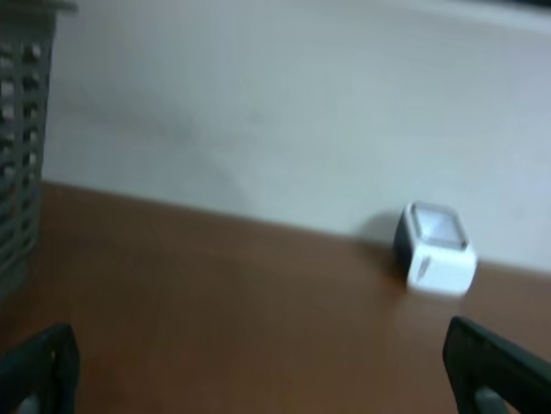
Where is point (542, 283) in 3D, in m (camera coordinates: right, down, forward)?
(0.441, 0.126, 0.624)

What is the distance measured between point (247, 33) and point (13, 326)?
0.469 metres

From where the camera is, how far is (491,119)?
1.898 feet

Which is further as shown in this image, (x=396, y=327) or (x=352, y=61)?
(x=352, y=61)

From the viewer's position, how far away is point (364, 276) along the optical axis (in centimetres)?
54.0

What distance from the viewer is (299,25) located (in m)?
0.543

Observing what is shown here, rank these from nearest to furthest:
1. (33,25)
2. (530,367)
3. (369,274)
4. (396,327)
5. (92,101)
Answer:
1. (530,367)
2. (33,25)
3. (396,327)
4. (369,274)
5. (92,101)

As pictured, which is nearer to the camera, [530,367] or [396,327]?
[530,367]

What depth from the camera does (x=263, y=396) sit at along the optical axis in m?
0.319

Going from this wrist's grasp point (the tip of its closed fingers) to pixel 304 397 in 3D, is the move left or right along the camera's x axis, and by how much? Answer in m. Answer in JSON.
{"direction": "right", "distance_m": 0.029}

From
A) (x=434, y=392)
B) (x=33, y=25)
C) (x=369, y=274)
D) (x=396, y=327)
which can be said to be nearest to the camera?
(x=33, y=25)

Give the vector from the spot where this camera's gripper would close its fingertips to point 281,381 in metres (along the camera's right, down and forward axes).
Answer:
(0.009, 0.124, 0.242)

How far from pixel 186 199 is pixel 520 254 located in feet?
1.945

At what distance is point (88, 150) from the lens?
24.73 inches

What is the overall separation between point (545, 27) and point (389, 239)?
0.380m

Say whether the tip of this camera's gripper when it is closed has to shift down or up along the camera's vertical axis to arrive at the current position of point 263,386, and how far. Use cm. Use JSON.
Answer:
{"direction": "down", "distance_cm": 12.5}

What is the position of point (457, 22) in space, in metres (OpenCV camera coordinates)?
(0.258, -0.261, 0.532)

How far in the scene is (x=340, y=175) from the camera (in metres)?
0.623

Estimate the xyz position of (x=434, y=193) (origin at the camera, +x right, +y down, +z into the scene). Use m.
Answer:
(0.264, -0.022, 0.627)

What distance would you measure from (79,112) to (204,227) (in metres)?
0.284

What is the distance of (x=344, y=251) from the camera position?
1.977 ft

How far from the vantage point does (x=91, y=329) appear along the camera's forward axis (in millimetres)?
350

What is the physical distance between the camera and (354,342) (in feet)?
1.334

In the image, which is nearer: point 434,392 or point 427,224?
point 434,392

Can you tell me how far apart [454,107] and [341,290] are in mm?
331

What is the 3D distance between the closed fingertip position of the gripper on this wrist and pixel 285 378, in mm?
275

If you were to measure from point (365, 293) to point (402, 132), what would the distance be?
0.263 meters
